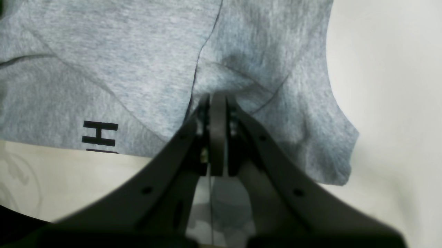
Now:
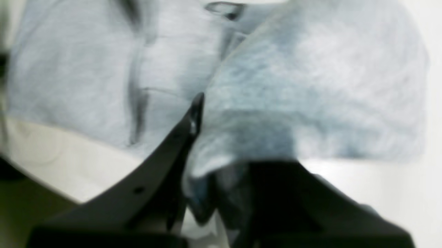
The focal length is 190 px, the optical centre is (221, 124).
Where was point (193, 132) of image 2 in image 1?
on the gripper
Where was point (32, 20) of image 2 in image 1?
out of view
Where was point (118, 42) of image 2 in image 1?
out of view
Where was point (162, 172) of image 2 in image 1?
on the gripper
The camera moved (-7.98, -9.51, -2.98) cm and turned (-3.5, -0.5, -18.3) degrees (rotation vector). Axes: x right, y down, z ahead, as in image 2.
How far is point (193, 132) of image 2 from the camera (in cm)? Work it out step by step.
Match in image 1: it moves with the camera, so can't triangulate
Depth ≈ 8.9 cm
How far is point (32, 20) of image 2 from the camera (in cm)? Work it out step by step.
Match in image 1: out of view, so can't triangulate
Depth ≈ 21.5 cm
